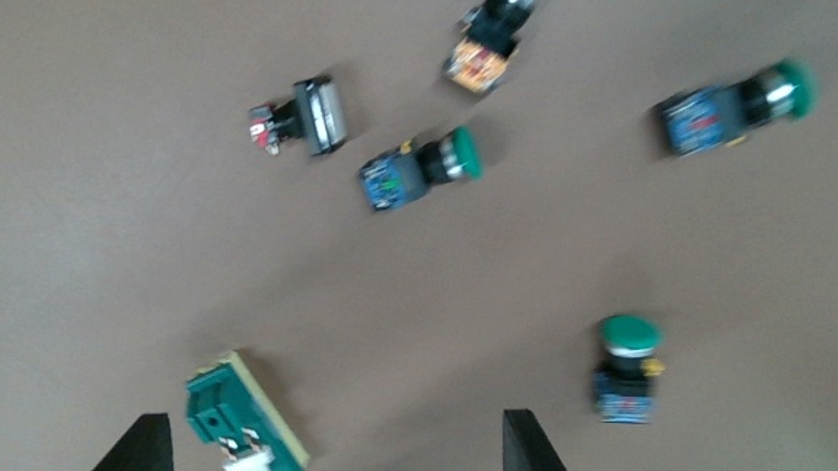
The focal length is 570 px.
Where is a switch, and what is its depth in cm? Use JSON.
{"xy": [248, 423], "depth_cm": 44.5}
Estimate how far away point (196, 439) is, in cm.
50.3
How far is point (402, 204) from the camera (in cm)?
38.7
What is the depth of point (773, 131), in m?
0.368
